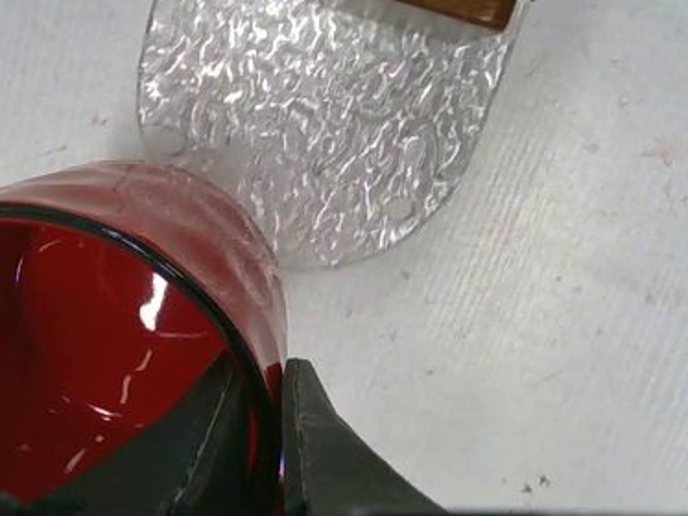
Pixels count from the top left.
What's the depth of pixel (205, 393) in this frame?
Roughly 11.6 centimeters.

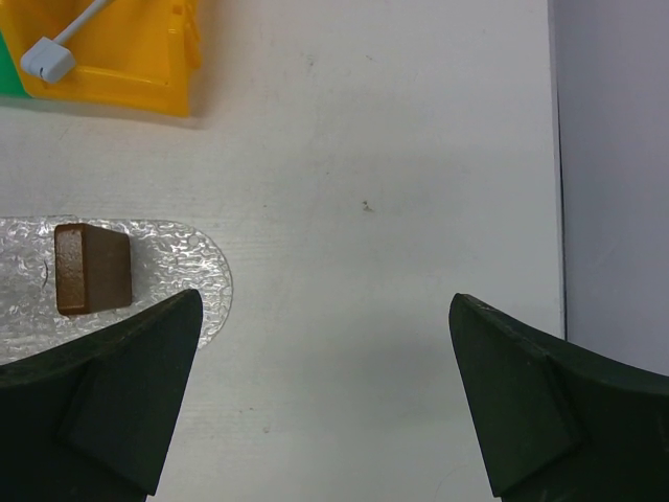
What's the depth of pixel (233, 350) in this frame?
Roughly 34.5 centimeters.

